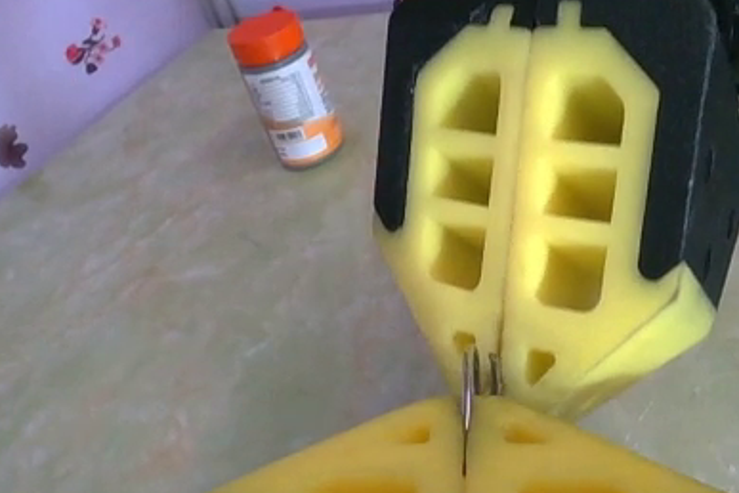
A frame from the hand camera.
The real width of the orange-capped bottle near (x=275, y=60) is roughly 5.0 centimetres.
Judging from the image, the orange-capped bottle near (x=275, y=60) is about 11.4 centimetres long.
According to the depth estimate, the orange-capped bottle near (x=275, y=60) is 51.7 centimetres from the camera.
